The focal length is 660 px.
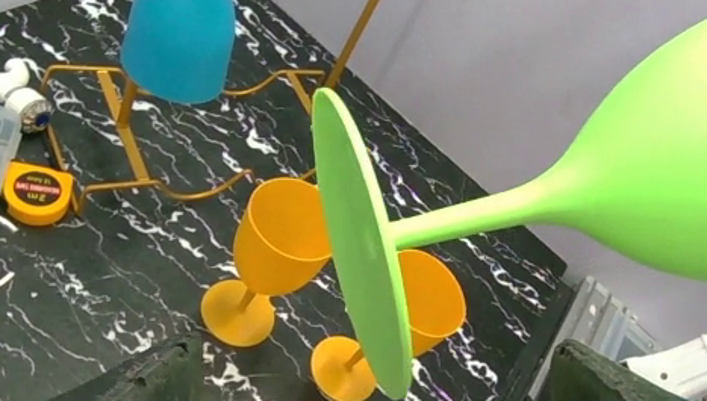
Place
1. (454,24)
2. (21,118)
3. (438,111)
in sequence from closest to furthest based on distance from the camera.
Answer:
1. (21,118)
2. (454,24)
3. (438,111)

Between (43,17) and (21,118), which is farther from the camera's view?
(43,17)

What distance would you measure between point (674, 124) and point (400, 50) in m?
0.791

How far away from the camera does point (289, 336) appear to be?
2.184 feet

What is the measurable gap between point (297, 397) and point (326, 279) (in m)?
0.149

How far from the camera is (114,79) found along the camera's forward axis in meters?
0.771

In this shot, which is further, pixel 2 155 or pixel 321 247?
pixel 2 155

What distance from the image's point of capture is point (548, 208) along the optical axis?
0.173 metres

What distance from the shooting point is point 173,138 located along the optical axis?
758 millimetres

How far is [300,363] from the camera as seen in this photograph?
65.1cm

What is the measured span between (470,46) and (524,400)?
17.88 inches

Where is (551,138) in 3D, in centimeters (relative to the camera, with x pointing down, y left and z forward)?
(-8.0, -26.2, 86.3)

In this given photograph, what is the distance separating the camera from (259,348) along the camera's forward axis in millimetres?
642

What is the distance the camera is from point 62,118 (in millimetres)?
706

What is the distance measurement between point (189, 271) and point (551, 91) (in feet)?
1.626

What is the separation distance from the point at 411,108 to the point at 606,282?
14.97 inches

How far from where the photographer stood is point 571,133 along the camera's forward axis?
846 mm

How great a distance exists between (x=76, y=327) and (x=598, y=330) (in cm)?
66.7

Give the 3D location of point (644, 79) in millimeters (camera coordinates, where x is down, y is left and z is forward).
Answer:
(-31, -75, 169)

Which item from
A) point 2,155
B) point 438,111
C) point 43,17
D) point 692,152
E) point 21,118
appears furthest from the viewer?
point 438,111

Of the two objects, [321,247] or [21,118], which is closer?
[321,247]

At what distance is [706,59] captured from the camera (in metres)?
0.159

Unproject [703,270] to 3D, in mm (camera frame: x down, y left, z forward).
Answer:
(18, -92, 167)
